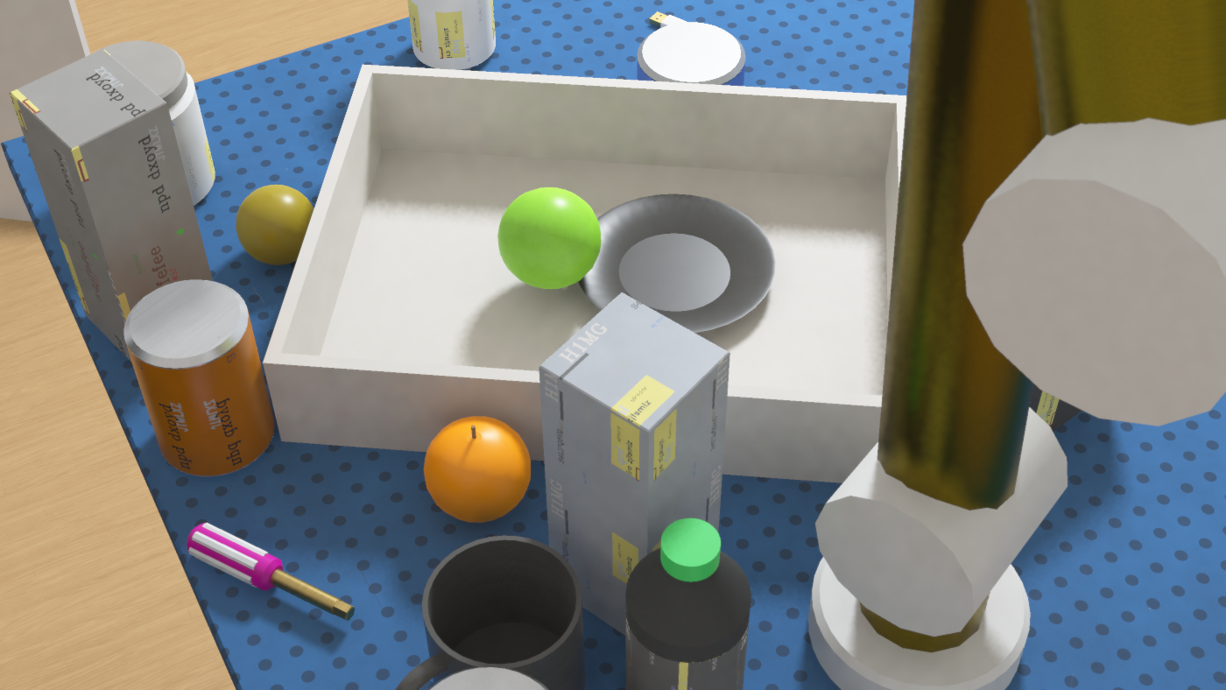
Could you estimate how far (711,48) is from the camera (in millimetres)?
1296

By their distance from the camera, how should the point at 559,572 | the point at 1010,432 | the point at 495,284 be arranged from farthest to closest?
1. the point at 495,284
2. the point at 559,572
3. the point at 1010,432

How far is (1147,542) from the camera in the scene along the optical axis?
1.01 m

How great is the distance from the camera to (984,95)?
651 millimetres

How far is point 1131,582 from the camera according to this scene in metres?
0.99

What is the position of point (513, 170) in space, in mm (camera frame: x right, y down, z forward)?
(-75, -132, 1247)

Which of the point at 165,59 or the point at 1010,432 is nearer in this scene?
the point at 1010,432

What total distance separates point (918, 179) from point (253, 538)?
507 mm

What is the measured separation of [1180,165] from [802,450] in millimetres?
549

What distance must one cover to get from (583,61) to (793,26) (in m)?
0.18

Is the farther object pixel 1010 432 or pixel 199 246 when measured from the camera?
pixel 199 246

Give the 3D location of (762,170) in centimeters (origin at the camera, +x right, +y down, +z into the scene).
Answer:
(11.2, -13.1, 124.3)

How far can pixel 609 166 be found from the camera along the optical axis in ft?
4.10

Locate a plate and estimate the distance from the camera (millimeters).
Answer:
[682,260], 1173 millimeters

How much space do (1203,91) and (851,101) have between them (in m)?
0.69

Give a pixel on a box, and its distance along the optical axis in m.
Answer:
(629, 443), 0.836 m

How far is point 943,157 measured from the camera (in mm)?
681

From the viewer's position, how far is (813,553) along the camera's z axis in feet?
3.30

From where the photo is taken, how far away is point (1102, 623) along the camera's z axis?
971mm
